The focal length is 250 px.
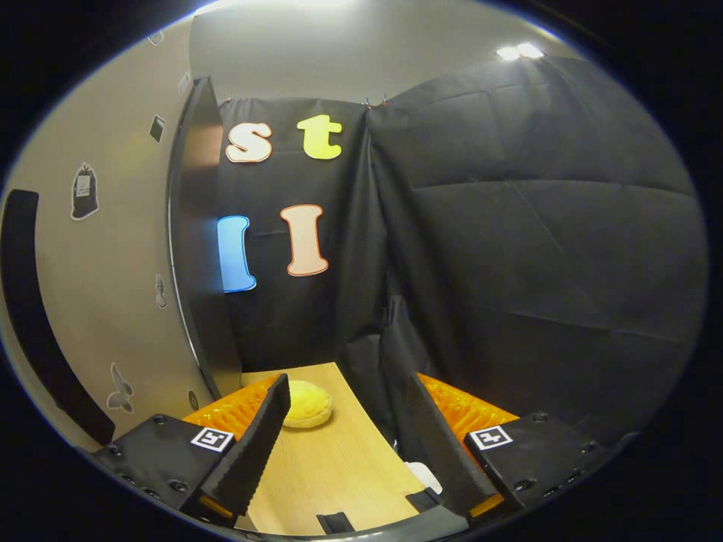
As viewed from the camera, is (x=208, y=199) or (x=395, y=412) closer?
(x=208, y=199)

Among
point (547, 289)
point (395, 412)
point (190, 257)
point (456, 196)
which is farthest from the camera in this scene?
point (395, 412)

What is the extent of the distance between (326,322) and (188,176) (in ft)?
2.629

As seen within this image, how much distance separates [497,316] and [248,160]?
42.20 inches

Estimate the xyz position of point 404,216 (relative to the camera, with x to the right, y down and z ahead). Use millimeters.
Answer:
(160, -230, 868)

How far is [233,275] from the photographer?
75.5cm

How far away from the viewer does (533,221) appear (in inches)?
18.78

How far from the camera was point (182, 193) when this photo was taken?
0.941ft

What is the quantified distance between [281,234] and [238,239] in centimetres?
17.1

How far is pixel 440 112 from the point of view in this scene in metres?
0.664

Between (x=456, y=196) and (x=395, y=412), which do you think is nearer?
(x=456, y=196)

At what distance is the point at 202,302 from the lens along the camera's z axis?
1.265 feet

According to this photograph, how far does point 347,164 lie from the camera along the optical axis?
0.981 metres

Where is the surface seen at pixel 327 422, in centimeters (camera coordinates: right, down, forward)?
(-7.9, 43.5, 49.3)

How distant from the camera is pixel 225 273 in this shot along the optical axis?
738 millimetres

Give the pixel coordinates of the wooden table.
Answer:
[331,467]

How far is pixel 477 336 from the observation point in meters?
0.621

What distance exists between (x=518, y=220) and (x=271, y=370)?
966mm
